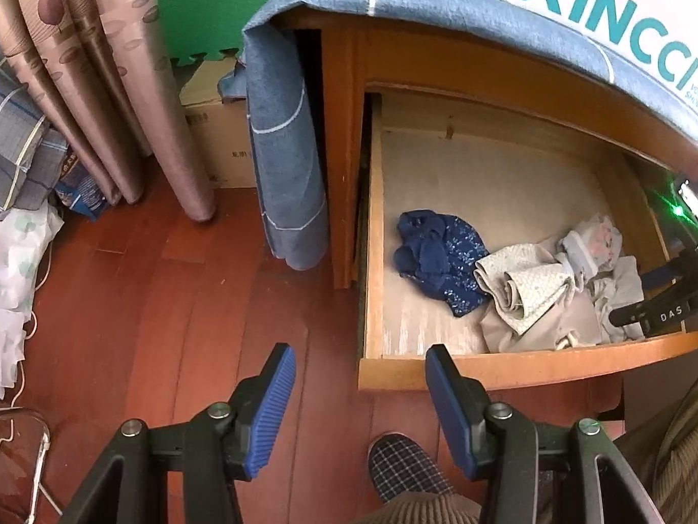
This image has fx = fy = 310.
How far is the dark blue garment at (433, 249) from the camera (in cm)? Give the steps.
Real size ≈ 8.6 cm
Edges: (398, 224), (475, 280)
Apparent size = √((475 - 398)² + (280 - 224)²) = 95 px
Distance from the camera = focal length · real size / apparent size = 310 · 8.6 / 95 = 28.1 cm
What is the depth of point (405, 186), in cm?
32.9
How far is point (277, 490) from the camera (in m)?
0.402
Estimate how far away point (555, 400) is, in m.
0.475
